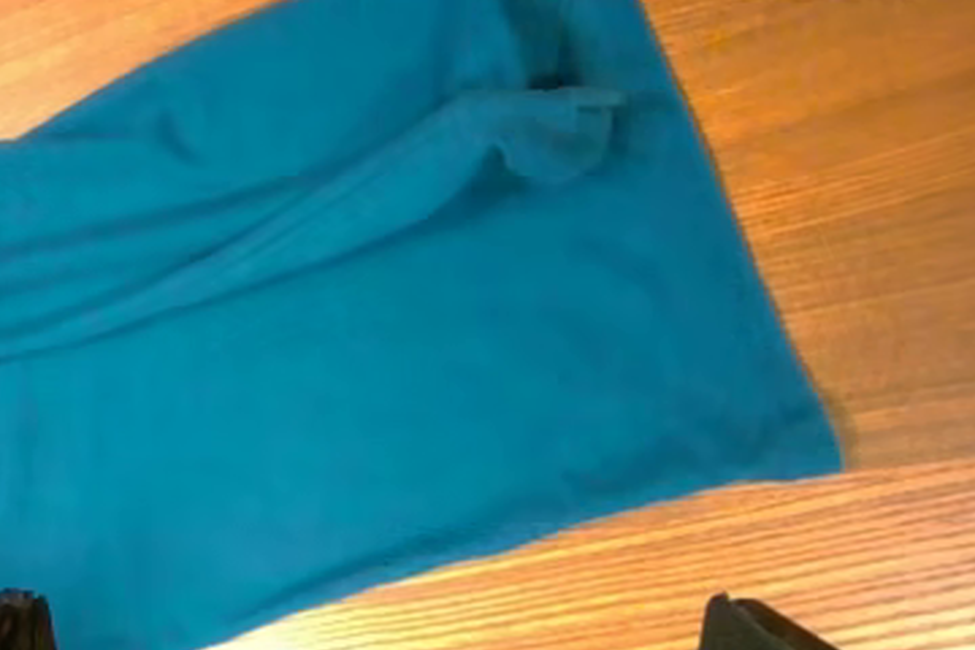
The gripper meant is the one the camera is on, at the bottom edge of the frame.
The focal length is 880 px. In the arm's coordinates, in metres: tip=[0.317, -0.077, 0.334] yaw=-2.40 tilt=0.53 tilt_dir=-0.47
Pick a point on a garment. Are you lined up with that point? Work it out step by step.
Garment: at (231, 348)
Going straight down, the gripper lands at: (519, 434)
Error right in the picture ≈ -0.153 m
Error up in the picture ≈ 0.041 m
Picture right, in the arm's axes = (cos(yaw), sin(yaw)) = (cos(-2.40), sin(-2.40)) = (-0.737, -0.675)
Picture up, in the arm's axes = (-sin(yaw), cos(yaw)) = (0.675, -0.737)
Move = error right × picture right + error up × picture up = -0.153 × (-0.737, -0.675) + 0.041 × (0.675, -0.737) = (0.140, 0.073) m
Goal = tip + move = (0.317, -0.077) + (0.140, 0.073) = (0.457, -0.004) m
Length of the move = √(0.140² + 0.073²) = 0.158 m
Lined up (within 0.02 m)? 0.158 ≥ 0.02, so no
